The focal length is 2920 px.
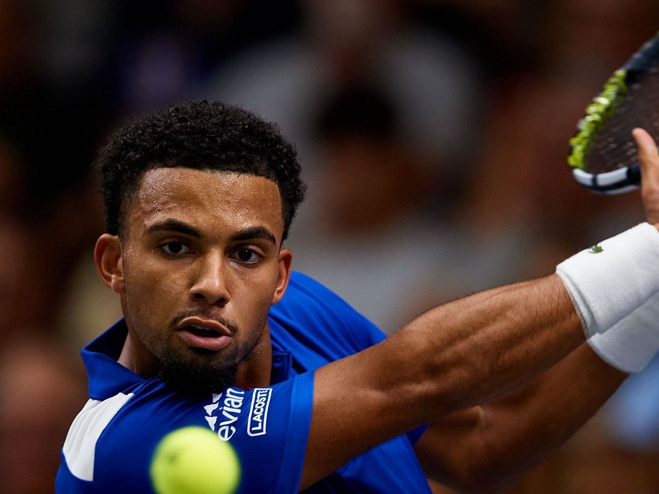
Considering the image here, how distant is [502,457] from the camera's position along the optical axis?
284 inches

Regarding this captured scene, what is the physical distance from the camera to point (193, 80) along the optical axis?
52.9 ft

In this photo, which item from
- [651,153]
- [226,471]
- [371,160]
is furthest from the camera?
[371,160]

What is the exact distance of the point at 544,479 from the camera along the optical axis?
36.3ft

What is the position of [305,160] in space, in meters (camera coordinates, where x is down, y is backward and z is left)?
(-0.44, -15.00, 0.12)

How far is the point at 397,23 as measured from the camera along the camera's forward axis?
50.1 feet

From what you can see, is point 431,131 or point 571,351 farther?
point 431,131

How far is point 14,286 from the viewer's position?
14.6 m

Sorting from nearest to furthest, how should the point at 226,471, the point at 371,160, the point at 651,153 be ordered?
the point at 226,471
the point at 651,153
the point at 371,160

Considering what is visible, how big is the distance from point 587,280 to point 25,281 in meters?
9.13

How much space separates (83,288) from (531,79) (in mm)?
2465

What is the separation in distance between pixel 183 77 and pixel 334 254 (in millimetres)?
2470

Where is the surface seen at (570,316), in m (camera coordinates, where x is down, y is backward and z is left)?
(0.14, -5.83, -0.48)

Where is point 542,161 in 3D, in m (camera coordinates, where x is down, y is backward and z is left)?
(-0.39, -13.35, -0.97)

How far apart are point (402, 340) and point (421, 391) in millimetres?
108

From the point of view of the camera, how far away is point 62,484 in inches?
241

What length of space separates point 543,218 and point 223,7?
3.82 m

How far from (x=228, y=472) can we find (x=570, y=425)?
1.73 m

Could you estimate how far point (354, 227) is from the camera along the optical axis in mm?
14057

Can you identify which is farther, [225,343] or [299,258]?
[299,258]

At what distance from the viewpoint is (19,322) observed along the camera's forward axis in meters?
14.5

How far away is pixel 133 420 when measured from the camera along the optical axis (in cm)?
583

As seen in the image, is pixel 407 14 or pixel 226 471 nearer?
pixel 226 471
